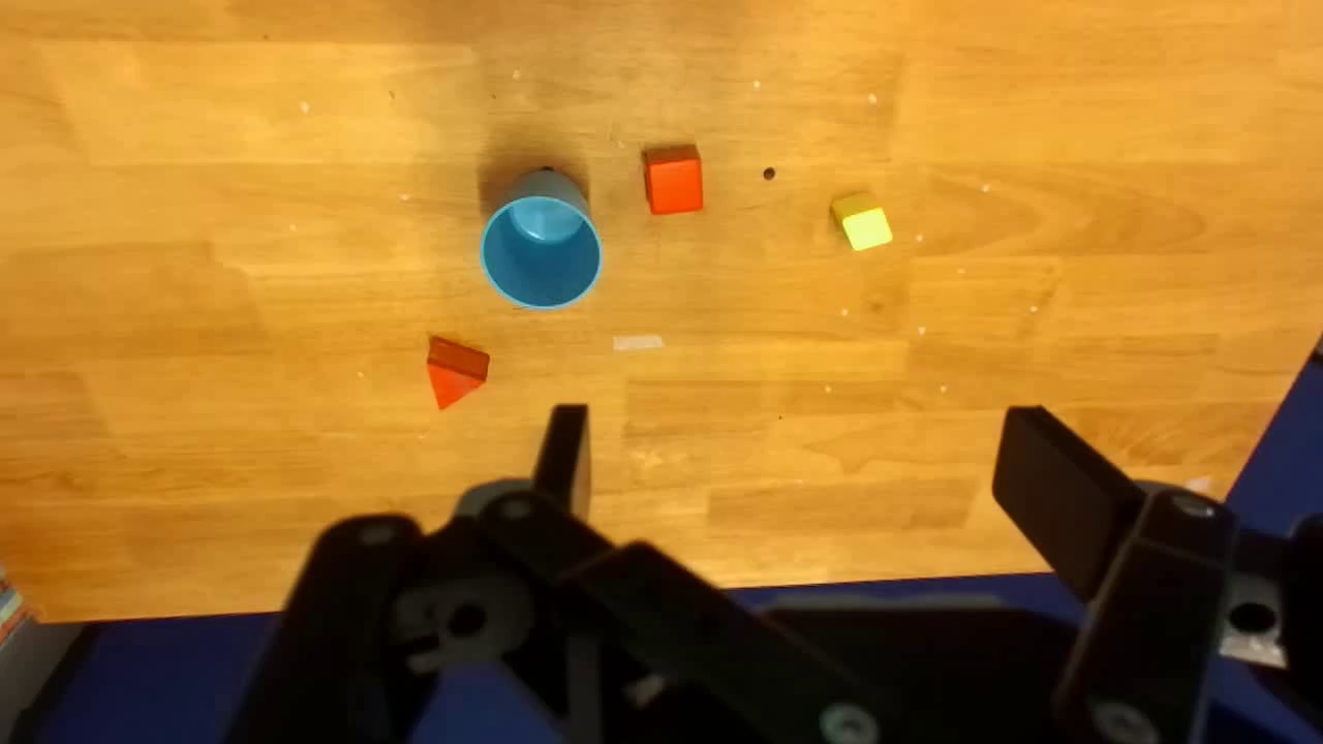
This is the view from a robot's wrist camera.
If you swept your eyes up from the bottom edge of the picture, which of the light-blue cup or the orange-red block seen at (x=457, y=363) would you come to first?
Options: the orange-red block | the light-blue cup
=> the orange-red block
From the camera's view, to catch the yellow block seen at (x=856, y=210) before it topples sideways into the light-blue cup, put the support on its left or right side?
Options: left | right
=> left
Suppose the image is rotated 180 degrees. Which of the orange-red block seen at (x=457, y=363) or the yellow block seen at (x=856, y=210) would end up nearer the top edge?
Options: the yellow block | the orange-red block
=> the orange-red block
